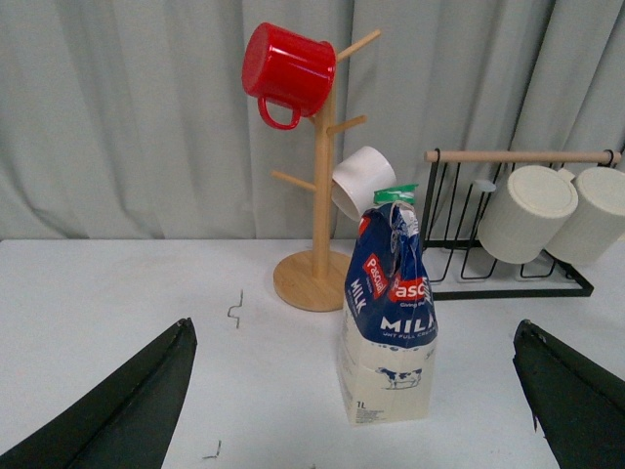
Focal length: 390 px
Relative to the TCP, is the cup at (289, 68) off to the right?
Answer:
no
How much further along its pointing direction must the tool tip go to reach the level of the cup at (289, 68), in mm?
Answer:
304 millimeters
